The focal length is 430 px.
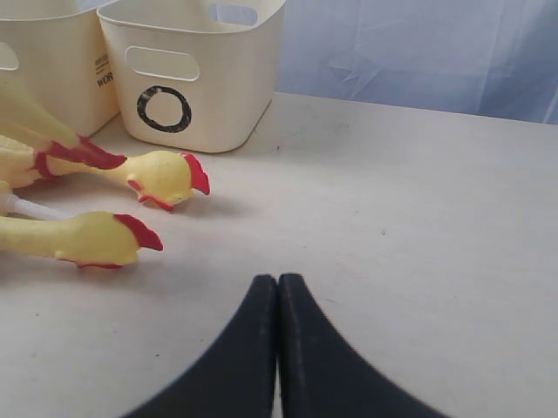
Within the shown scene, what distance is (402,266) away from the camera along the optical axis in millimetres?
381

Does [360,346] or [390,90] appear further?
[390,90]

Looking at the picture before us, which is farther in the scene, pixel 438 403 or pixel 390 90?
pixel 390 90

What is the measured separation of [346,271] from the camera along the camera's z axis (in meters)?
0.37

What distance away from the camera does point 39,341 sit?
11.79 inches

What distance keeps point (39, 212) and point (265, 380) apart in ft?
1.29

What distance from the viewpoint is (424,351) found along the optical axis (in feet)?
1.02

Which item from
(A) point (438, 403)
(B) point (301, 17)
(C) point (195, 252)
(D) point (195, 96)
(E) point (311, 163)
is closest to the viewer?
(A) point (438, 403)

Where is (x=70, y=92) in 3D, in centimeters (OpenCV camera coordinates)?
(-22.6, -10.7, 47.1)

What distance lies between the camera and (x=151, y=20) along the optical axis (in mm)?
572

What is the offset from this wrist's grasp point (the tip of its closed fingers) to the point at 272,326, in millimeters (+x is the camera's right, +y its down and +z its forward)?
(-1, -4, -30)

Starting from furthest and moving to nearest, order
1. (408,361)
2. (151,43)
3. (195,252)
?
(151,43)
(195,252)
(408,361)

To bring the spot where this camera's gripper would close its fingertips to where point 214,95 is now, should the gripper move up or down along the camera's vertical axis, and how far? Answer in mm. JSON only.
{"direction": "up", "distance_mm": 134}

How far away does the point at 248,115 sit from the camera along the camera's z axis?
51.9cm

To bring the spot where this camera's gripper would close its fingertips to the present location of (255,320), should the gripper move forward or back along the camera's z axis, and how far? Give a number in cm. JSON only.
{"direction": "back", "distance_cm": 3.0}

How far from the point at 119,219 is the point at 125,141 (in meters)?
0.22

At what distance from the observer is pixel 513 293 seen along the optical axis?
0.36m

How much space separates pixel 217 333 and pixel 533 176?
42.4 cm

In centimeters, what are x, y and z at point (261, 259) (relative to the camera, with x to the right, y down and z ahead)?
(-1.5, 6.0, 37.6)

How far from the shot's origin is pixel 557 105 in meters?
0.73

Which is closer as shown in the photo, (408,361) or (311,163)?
(408,361)

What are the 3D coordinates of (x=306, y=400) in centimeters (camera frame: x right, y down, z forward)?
(0.4, 3.0, 6.2)

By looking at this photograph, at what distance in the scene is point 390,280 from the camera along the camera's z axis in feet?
1.20

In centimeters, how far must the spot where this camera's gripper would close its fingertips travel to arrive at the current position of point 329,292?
24.0

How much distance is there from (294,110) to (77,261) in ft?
1.30

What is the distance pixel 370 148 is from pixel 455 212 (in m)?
0.14

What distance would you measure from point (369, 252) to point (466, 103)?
0.49 m
